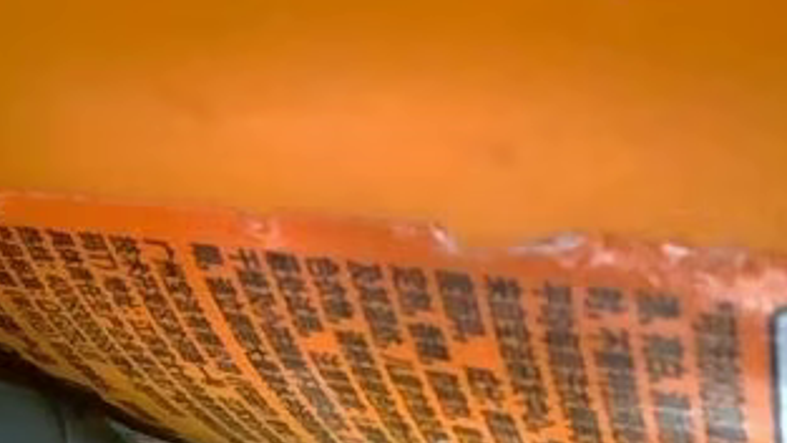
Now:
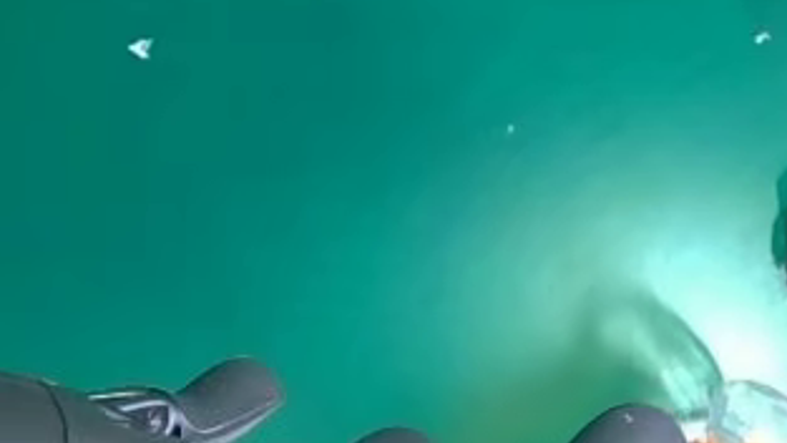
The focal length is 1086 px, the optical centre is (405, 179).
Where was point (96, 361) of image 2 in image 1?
out of view
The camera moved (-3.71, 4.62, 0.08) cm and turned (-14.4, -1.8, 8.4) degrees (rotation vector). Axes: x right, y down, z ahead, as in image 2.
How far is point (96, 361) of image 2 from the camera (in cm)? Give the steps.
Match in image 1: out of view, so can't triangulate
Depth ≈ 24.8 cm
